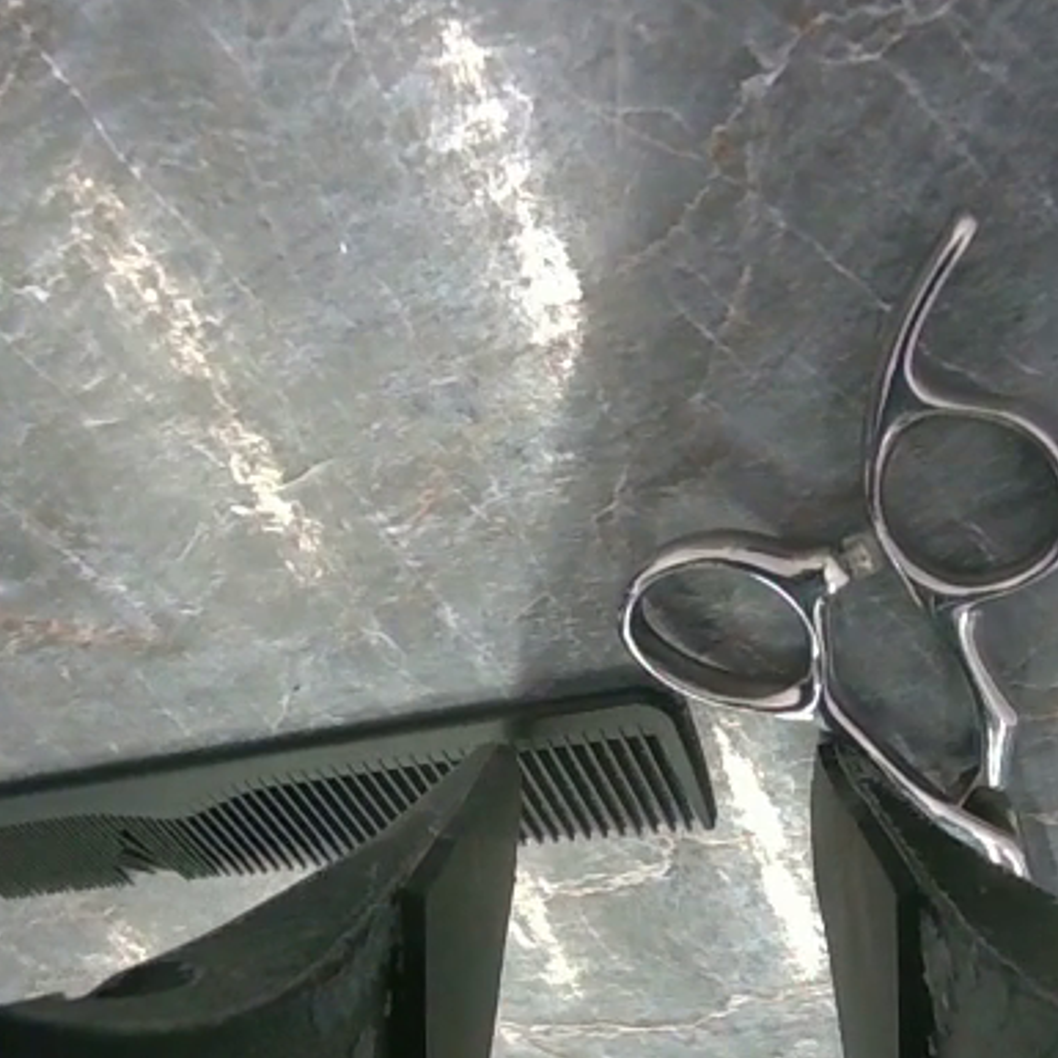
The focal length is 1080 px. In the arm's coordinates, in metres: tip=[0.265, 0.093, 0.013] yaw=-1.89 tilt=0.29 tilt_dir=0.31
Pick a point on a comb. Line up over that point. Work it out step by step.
Comb: at (608, 762)
Going straight down, the gripper lands at: (670, 751)
Offset right in the picture ≈ -0.009 m
Offset up in the picture ≈ -0.004 m
Picture right, in the arm's axes = (cos(yaw), sin(yaw)) = (cos(-1.89), sin(-1.89)) = (-0.314, -0.949)
Picture up, in the arm's axes = (-sin(yaw), cos(yaw)) = (0.949, -0.314)
Move = offset right · picture right + offset up · picture up = -0.009 · (-0.314, -0.949) + (-0.004) · (0.949, -0.314) = (-0.001, 0.010) m
Target = tip + move = (0.265, 0.093) + (-0.001, 0.010) = (0.264, 0.103) m
Distance to move = √((-0.001)² + 0.010²) = 0.010 m
Already lined up (within 0.02 m)? 0.010 < 0.02, so yes
